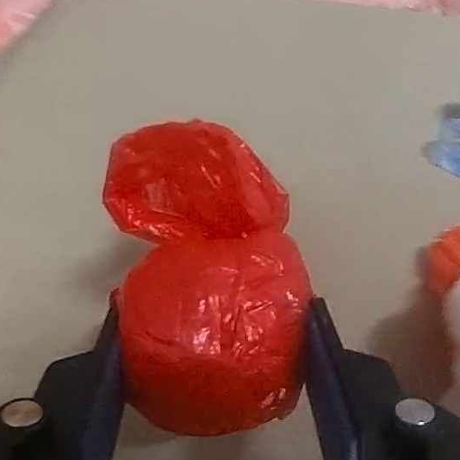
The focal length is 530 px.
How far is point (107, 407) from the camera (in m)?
0.089
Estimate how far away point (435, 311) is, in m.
0.188
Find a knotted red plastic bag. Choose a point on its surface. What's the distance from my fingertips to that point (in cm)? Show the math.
Where the fingertips would meet: at (215, 315), depth ~ 13.1 cm
Knotted red plastic bag: at (214, 307), depth ~ 10.4 cm
Forward = object depth - fingertip depth = 10.4 - 13.1 = -2.7 cm
Right of the fingertips ~ 0.0 cm
Down from the fingertips ~ -0.9 cm
Distance = sqrt(forward**2 + right**2 + down**2) = sqrt((-2.7)**2 + 0.0**2 + (-0.9)**2) = 2.8 cm
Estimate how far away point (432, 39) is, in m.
0.368
